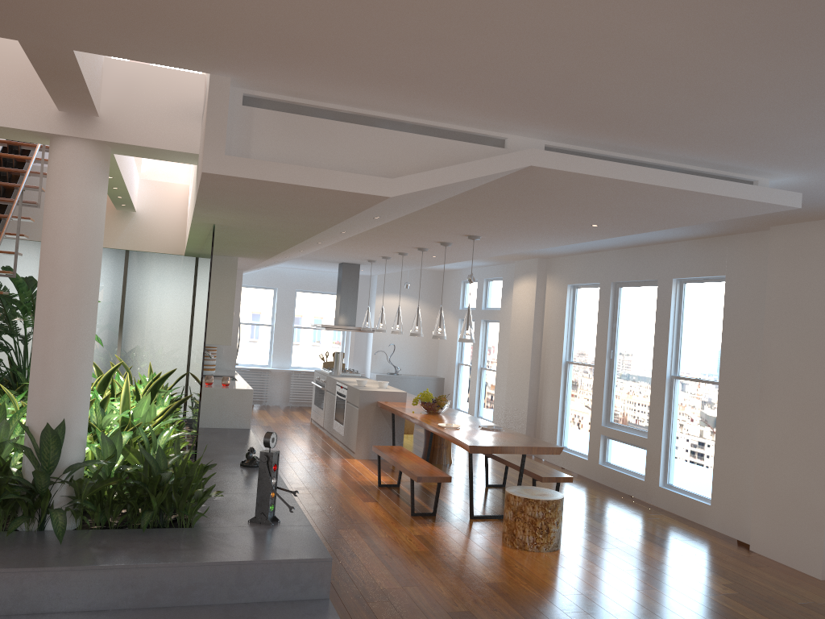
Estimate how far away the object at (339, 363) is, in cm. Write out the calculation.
Edge pixels: (339, 351), (338, 375)
Physical size ≈ 34.7 cm
Size in the image = √((339 − 338)² + (375 − 351)²) = 24 px
Focal length ≈ 710 px
Depth = focal length × physical size / size in the image = 710 × 34.7 / 24 = 1026.5 cm
